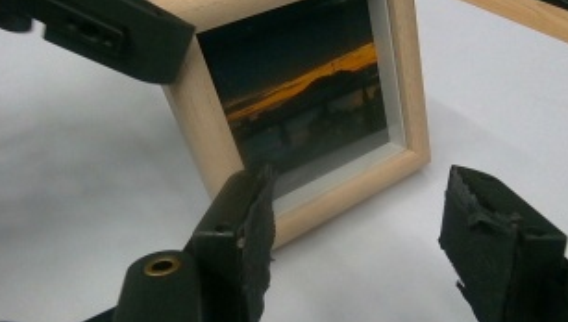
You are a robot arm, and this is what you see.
Which is at less depth: the point at (437,180) or the point at (524,245)?
Answer: point at (524,245)
Is the distance from the camera to the point at (50,111) smaller than the distance from the camera to the point at (496,115)? True or false?
Answer: false
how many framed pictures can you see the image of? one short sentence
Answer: there is one framed picture with a visible image.
Would you say the dark photograph at (308,95) sits under 30 centimetres away from the camera? True or false?
Answer: true
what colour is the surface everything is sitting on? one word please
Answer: white
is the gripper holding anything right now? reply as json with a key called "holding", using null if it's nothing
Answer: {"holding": null}
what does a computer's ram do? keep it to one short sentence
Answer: it temporarily stores the data and programs the computer is using.
distance camera the point at (241,19)
Answer in cm. A rough figure will do. Just the number.
Answer: 16
